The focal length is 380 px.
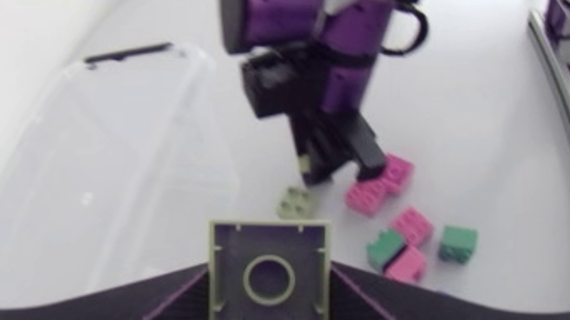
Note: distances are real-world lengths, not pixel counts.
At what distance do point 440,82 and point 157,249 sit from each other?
0.377 m

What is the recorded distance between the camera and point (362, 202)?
35.2 centimetres

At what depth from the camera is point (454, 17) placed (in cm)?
50.4

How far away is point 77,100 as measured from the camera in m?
0.357

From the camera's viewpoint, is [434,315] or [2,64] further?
[2,64]

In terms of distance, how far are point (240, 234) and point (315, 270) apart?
0.074ft

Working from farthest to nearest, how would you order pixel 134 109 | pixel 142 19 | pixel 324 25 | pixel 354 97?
pixel 142 19 → pixel 134 109 → pixel 354 97 → pixel 324 25

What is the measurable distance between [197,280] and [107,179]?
36.0 centimetres

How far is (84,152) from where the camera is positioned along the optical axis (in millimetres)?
366

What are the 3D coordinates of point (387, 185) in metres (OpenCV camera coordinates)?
(0.099, 0.025, 0.355)

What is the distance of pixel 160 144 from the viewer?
23.8 cm

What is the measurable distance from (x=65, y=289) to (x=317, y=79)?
0.323 m

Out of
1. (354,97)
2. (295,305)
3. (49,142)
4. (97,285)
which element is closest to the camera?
(295,305)

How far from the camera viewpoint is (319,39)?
0.848 feet

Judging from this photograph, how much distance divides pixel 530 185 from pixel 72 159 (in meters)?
0.480

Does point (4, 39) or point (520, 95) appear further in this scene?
point (4, 39)

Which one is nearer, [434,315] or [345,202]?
[434,315]

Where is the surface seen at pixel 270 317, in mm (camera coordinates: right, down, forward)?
(-4, 42, 95)

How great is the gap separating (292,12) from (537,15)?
410 mm

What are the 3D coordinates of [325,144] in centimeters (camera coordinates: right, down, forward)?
(3.3, -1.3, 30.5)

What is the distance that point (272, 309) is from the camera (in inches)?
3.75

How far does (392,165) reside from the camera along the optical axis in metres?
0.365

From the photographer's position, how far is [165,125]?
24.4cm
